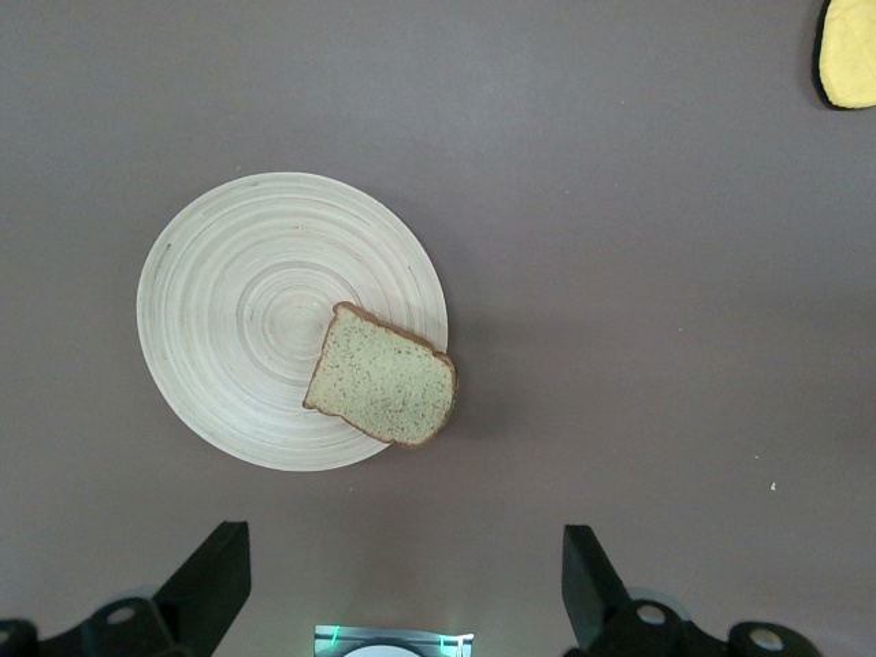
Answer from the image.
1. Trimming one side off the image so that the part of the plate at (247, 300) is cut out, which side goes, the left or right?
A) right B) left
B
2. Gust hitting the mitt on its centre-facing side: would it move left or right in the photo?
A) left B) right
B
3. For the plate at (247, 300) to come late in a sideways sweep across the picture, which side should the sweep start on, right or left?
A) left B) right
B
